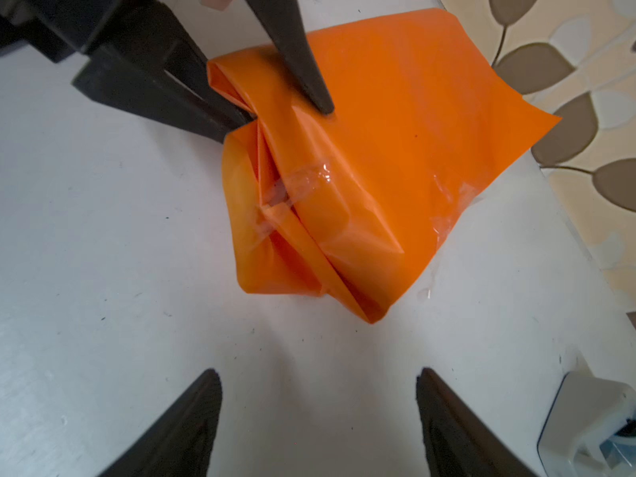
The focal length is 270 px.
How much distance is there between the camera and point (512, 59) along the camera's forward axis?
1.334 feet

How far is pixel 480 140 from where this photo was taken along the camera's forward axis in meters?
0.186

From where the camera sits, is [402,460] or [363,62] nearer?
[363,62]

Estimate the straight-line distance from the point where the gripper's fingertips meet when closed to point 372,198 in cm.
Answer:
7.7

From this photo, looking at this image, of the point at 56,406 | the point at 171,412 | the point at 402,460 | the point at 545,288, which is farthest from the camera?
the point at 545,288

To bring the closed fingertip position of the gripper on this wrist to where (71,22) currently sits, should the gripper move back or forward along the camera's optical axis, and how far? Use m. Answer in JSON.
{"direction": "back", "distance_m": 0.022}

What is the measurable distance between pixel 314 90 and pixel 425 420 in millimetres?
124

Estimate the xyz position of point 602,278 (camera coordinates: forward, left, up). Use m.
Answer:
(0.420, -0.450, -0.058)

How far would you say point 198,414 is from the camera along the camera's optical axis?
79 millimetres

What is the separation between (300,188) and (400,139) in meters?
0.069

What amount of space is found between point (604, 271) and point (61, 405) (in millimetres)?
676

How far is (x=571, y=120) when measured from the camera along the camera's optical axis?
0.391 metres

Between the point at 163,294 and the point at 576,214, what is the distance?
1.935ft

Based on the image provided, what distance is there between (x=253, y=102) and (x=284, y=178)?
3.3cm

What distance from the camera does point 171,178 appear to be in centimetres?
16.6

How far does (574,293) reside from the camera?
0.365 metres

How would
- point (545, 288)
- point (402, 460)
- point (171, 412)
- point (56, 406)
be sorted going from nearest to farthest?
point (171, 412)
point (56, 406)
point (402, 460)
point (545, 288)

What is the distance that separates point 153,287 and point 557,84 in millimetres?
554

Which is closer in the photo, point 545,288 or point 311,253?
point 311,253

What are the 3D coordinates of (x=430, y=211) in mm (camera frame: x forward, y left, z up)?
(144, -61, 14)

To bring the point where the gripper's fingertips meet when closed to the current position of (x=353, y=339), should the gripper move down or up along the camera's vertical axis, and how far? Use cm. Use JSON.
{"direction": "down", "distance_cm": 2.1}

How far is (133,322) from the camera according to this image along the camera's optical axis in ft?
0.464

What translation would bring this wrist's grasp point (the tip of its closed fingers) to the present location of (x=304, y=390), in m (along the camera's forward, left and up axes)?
(0.078, 0.008, -0.042)

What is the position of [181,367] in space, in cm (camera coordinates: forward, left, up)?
(14.6, 7.4, -6.5)

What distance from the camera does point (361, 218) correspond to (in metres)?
0.123

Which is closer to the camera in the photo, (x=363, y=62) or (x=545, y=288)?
(x=363, y=62)

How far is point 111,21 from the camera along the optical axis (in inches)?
3.04
